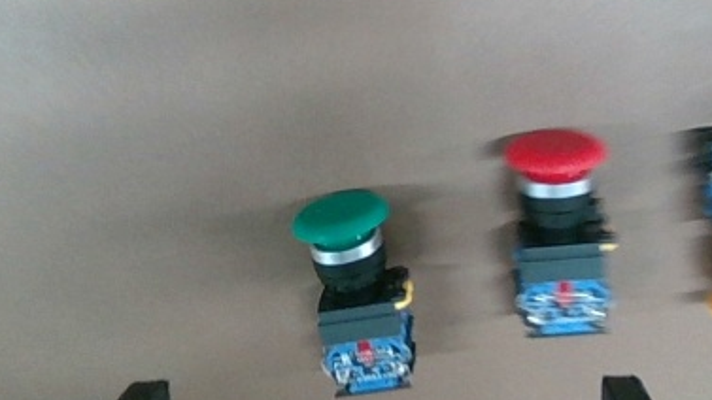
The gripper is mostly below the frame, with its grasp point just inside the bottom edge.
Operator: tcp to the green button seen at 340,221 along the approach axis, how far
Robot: The axial distance from the jaws to the green button seen at 340,221 is 11.6 cm.
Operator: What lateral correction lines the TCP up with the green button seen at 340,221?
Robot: Taken left-right from the claw, the green button seen at 340,221 is located 2.4 cm left.
